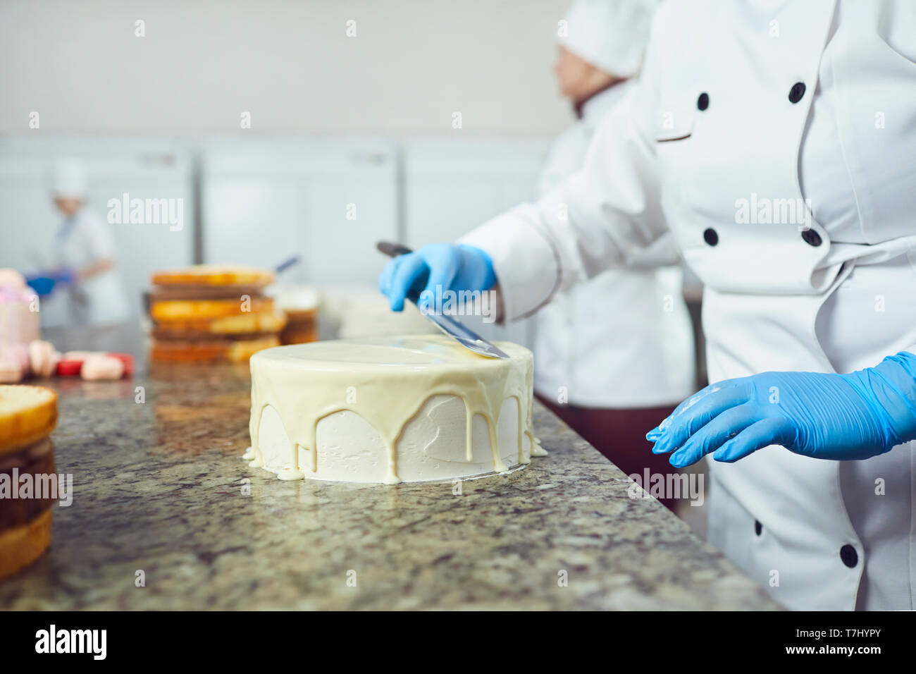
[INFO] range the metal palette knife seen at x=445, y=319 to the blue latex glove seen at x=436, y=272: 8.6 cm
[INFO] camera depth of the blue latex glove seen at x=436, y=272: 98.5 cm
[INFO] the white frosted cake seen at x=388, y=409 vs the metal palette knife closest: the white frosted cake
[INFO] lens-to-spot at x=48, y=367 distance: 124.7 cm
[INFO] the spot at x=220, y=352 depth: 141.3 cm
